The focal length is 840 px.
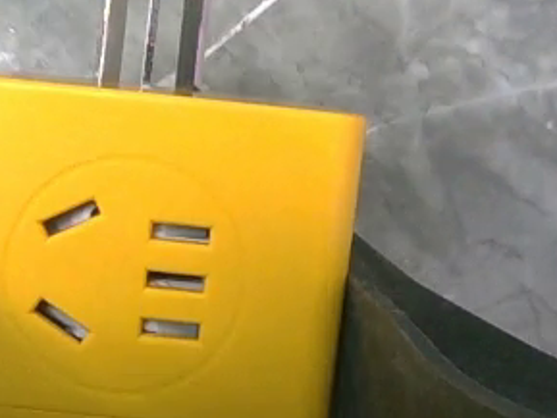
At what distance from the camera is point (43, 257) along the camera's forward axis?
10.6 centimetres

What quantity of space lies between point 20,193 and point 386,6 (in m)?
0.108

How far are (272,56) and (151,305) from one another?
9.6 centimetres

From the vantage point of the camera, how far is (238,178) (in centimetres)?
10.7

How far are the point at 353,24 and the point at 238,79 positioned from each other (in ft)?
0.094

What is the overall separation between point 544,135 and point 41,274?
0.123m

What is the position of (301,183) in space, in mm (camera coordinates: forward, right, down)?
(108, 3, -3)

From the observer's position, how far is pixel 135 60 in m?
0.194

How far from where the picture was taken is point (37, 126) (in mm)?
104

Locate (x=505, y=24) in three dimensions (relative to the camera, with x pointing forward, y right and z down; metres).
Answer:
(0.185, 0.048, -0.040)

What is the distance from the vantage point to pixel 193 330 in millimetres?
111

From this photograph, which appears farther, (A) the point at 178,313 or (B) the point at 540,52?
(B) the point at 540,52

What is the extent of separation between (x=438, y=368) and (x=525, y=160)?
117 millimetres

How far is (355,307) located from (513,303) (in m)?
0.098

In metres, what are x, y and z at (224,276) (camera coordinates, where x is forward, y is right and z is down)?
(0.108, -0.007, 0.008)

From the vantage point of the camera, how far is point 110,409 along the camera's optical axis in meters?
0.110

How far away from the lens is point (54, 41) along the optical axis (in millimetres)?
194

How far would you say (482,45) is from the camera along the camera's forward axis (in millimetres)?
187

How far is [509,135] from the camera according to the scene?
19.0 cm

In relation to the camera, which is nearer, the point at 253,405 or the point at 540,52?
the point at 253,405
